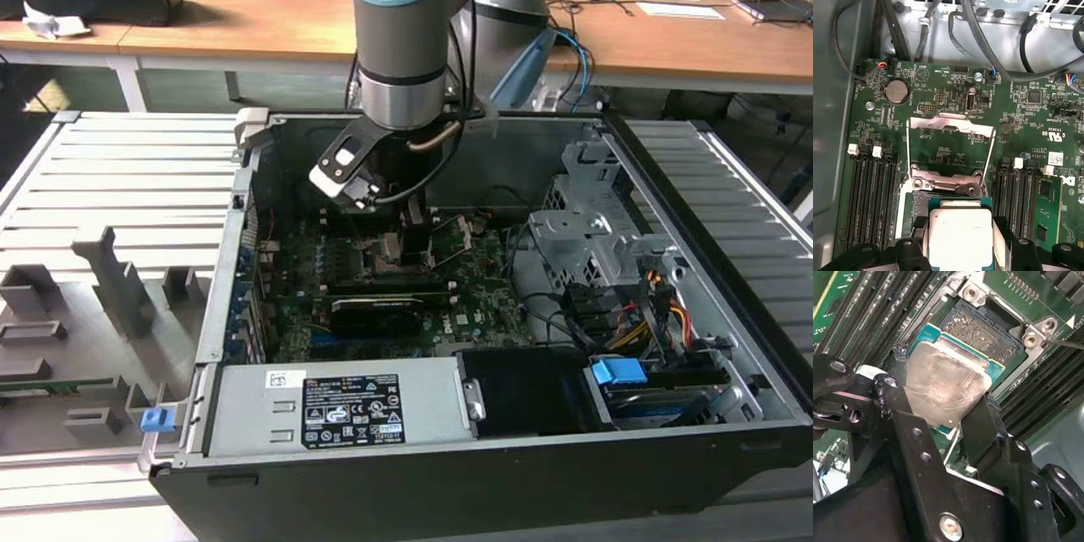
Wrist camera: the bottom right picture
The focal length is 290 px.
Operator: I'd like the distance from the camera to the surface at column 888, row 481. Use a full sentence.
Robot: From where the picture was taken, the surface at column 888, row 481 is about 73 mm away.
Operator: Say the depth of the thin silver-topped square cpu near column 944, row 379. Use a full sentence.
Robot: From the look of it, the thin silver-topped square cpu near column 944, row 379 is 149 mm from the camera.
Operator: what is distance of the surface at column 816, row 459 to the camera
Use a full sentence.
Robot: The surface at column 816, row 459 has a depth from the camera of 230 mm.
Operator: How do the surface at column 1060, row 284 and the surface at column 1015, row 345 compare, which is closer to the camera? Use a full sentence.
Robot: In the depth comparison of the surface at column 1060, row 284 and the surface at column 1015, row 345, the closer one is the surface at column 1060, row 284.
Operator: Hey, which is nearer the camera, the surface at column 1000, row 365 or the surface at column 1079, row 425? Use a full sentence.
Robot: Of the two, the surface at column 1000, row 365 and the surface at column 1079, row 425, the one nearest the camera is the surface at column 1000, row 365.
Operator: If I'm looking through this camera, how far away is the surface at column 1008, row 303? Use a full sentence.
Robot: The distance from the camera to the surface at column 1008, row 303 is 166 mm.
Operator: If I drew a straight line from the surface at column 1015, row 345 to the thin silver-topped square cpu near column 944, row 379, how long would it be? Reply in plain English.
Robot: Straight-line distance, the surface at column 1015, row 345 to the thin silver-topped square cpu near column 944, row 379: 57 mm.
